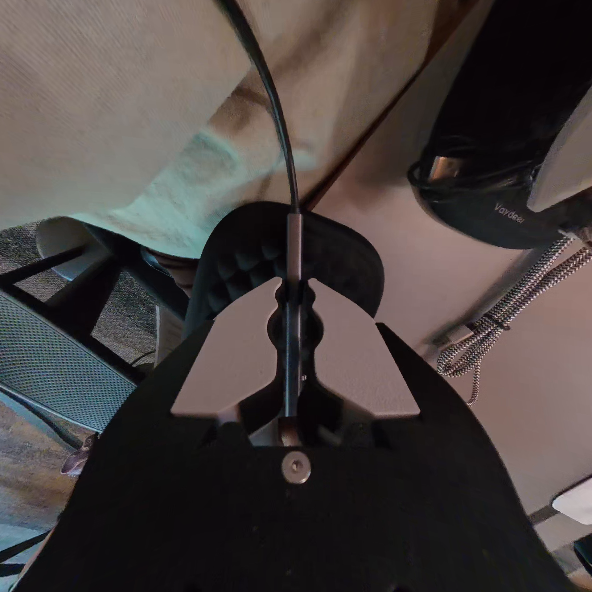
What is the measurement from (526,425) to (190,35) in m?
0.425

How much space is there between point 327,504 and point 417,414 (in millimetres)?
33

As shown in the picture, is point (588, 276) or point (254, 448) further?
point (588, 276)

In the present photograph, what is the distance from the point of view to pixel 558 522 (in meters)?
0.412

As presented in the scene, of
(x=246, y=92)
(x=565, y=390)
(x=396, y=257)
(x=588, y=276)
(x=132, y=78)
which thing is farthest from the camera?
(x=565, y=390)

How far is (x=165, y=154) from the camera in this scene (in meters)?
0.100

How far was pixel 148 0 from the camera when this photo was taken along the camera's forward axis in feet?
0.210

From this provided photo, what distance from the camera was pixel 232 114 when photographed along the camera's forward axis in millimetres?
110

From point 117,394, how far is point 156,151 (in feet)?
0.861

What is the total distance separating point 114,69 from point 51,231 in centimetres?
100.1

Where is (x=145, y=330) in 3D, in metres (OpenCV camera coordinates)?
(-0.585, 0.136, 0.967)

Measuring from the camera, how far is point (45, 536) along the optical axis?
132.0 centimetres

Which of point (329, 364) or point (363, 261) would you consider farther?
point (363, 261)

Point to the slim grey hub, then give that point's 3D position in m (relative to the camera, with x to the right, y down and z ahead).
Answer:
(294, 256), at (-0.001, -0.021, 0.130)

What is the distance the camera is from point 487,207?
0.149m

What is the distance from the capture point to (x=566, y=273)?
0.593 feet

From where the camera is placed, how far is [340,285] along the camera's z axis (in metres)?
0.162

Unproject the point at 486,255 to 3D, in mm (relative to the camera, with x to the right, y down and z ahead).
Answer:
(141, -30, 184)
